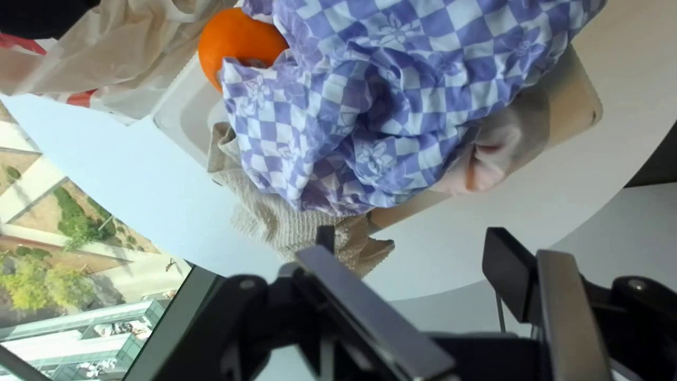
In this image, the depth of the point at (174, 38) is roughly 42.8 cm.
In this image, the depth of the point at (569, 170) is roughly 54.0 cm.
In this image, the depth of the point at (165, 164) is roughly 67.2 cm.
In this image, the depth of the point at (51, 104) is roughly 63.3 cm.
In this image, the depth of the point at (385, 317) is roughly 9.0 cm.
